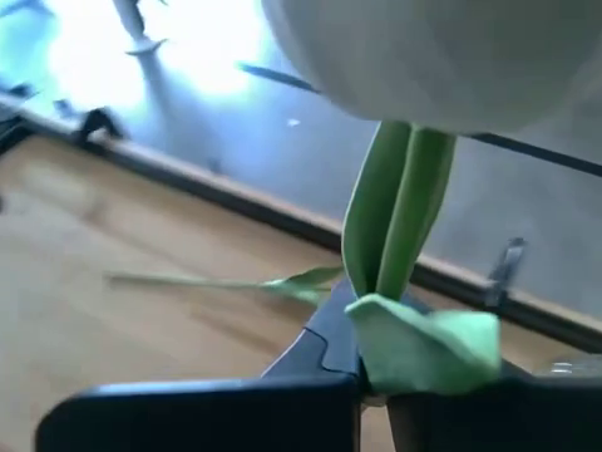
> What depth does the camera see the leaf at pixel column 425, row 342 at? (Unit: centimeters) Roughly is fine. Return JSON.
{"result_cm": 7}
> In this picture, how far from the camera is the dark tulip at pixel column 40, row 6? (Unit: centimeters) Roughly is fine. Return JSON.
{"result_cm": null}
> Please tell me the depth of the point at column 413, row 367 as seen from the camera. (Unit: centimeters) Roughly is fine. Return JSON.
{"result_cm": 7}
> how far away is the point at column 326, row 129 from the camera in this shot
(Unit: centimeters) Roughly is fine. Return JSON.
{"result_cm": 192}
